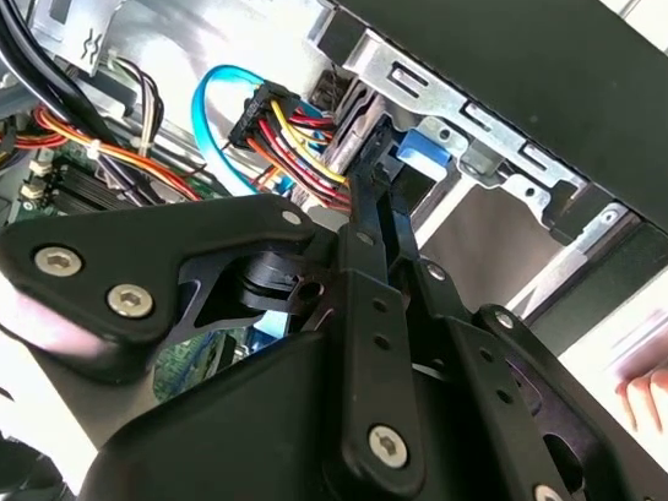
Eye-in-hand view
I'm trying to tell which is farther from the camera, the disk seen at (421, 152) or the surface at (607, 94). the disk seen at (421, 152)
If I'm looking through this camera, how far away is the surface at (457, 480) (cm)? 7.2 centimetres
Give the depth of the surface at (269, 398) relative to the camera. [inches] 2.8 inches
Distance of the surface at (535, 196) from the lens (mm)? 160 millimetres
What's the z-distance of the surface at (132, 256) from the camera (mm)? 79 millimetres
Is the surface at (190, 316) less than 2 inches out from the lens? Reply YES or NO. NO
